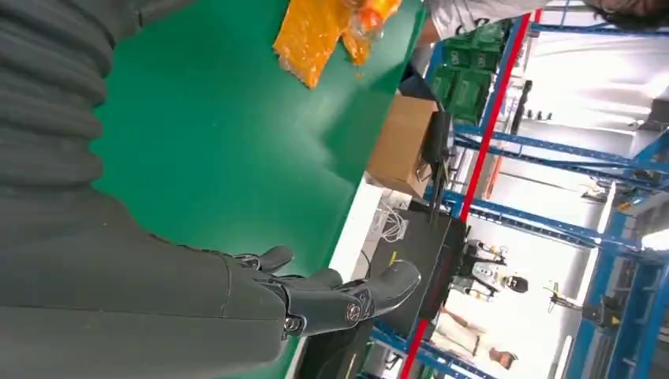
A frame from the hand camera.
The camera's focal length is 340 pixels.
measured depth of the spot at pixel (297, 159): 587 mm
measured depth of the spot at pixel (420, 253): 983 mm
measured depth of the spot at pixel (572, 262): 3661 mm
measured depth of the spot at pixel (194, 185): 402 mm
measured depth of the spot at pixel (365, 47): 656 mm
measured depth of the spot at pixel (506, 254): 3757 mm
